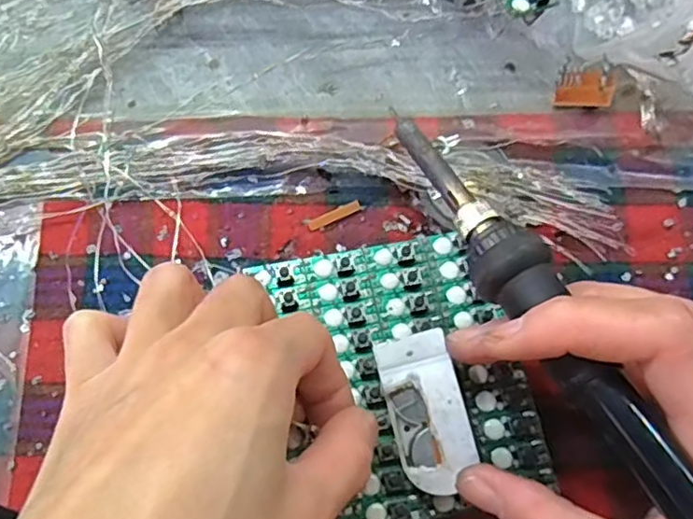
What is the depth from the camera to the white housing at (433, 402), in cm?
20.8
